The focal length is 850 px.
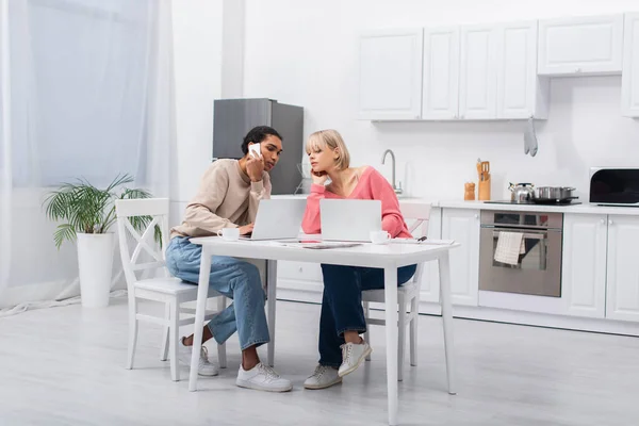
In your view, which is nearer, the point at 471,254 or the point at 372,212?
the point at 372,212

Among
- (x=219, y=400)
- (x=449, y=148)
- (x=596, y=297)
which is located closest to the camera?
(x=219, y=400)

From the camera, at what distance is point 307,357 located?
4.32 metres

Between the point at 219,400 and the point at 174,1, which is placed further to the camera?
the point at 174,1

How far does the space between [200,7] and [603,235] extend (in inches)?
138

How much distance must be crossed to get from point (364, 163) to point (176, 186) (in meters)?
1.53

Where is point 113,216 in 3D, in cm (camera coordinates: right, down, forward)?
(-152, 3, 627)

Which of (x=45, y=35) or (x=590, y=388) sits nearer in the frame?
(x=590, y=388)

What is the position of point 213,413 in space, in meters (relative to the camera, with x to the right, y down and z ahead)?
(-0.41, 0.78, 3.32)

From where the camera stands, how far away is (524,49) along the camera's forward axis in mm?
5500

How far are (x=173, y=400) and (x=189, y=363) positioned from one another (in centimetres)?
52

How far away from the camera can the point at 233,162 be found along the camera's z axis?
400cm

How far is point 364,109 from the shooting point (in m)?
6.06

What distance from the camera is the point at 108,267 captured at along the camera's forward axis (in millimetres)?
5859

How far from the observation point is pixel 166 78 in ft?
22.0

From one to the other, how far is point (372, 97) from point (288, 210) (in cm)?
256

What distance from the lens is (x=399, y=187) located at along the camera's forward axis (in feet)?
20.5

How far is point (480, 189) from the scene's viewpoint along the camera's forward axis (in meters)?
5.86

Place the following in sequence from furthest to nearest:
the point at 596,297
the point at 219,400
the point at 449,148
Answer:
the point at 449,148
the point at 596,297
the point at 219,400

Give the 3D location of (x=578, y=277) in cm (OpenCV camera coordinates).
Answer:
(159, 40, 523)

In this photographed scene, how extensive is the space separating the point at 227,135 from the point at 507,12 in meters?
2.20

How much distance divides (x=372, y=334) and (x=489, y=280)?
3.28 ft

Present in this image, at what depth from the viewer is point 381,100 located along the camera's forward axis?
5.98 meters
